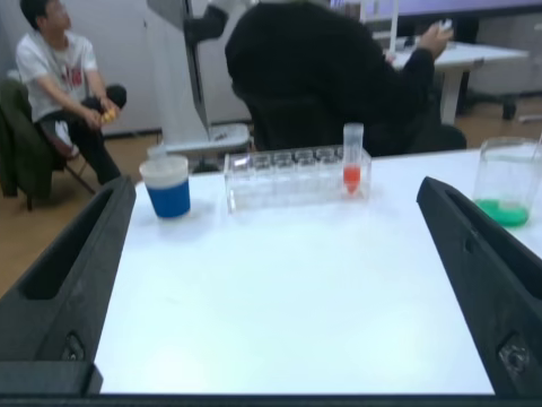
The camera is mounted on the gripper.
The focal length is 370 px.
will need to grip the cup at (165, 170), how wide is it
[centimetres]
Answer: Close to 6.5cm.
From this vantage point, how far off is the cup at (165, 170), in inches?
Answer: The cup at (165, 170) sits about 23.8in away.
